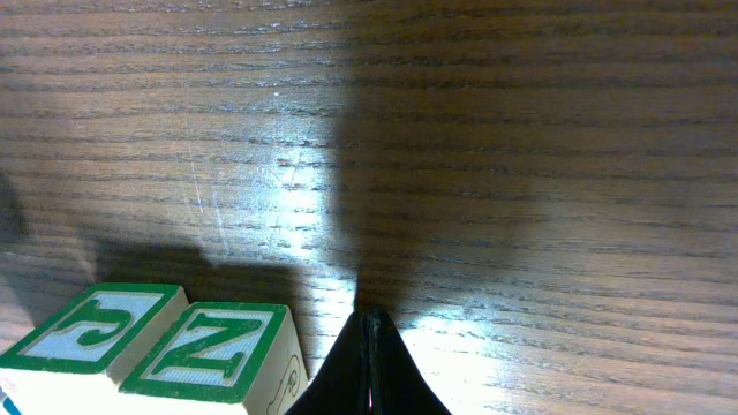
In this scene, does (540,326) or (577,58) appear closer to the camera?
(577,58)

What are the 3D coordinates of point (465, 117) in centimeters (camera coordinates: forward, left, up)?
(6.9, -1.9, 1.7)

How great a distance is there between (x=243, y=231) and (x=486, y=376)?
0.071 meters

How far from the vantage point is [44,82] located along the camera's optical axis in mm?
80

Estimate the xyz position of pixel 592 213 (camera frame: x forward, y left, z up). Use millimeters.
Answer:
(73, -45, -2)

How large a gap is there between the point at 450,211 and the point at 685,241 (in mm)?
46

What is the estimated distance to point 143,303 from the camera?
0.307 ft

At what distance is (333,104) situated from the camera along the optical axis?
72 millimetres

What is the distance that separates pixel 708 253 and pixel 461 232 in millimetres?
48

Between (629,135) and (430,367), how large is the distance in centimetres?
7.0

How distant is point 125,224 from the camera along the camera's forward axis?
3.66 inches

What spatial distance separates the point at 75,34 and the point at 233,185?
4.2 centimetres

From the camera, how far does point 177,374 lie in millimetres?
79

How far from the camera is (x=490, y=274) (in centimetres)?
8.3

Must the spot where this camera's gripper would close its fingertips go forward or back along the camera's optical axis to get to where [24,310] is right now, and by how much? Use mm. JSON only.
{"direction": "forward", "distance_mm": 20}

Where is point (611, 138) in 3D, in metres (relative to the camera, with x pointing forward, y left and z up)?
(0.067, -0.044, 0.012)

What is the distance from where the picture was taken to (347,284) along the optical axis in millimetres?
90

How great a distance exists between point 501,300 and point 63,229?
11.2cm

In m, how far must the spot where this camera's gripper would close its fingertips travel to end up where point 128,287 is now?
0.065

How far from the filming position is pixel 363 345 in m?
0.075

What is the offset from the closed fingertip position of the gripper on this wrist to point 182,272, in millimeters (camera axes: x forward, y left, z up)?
(2, 47, 17)

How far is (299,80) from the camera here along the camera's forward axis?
7.1cm

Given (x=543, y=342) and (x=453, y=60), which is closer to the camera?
(x=453, y=60)

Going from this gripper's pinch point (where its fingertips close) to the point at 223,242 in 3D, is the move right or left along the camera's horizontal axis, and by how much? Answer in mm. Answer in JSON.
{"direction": "left", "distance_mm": 34}
